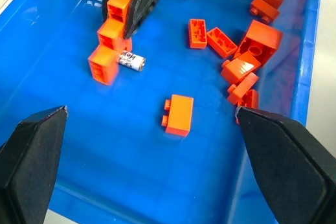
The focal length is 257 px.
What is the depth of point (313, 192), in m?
0.061
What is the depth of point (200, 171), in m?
0.202
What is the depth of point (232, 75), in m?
0.229
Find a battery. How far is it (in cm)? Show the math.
Location: (132, 60)
Edge pixels: (119, 56), (144, 65)
Size in the image = sqrt((144 - 119)^2 + (65 - 56)^2) = 27 px
Physical size: about 2.4 cm
Distance = focal length * physical size / size in the image = 257 * 2.4 / 27 = 22.8 cm
